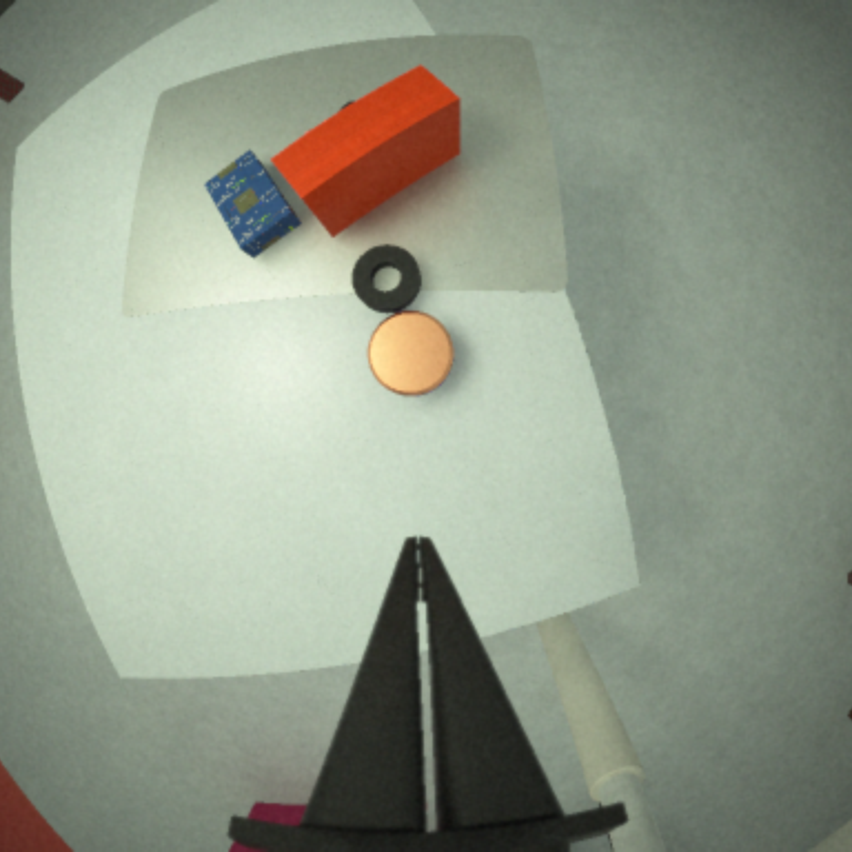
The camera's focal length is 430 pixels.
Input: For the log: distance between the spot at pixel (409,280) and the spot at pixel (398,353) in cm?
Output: 8
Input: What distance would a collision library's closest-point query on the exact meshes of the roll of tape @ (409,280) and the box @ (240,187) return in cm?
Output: 9
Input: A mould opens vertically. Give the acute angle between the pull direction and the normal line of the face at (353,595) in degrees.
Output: 0
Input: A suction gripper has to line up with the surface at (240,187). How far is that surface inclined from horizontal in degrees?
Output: 0
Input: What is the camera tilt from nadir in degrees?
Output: 5
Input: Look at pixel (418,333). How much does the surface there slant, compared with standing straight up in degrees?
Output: 90
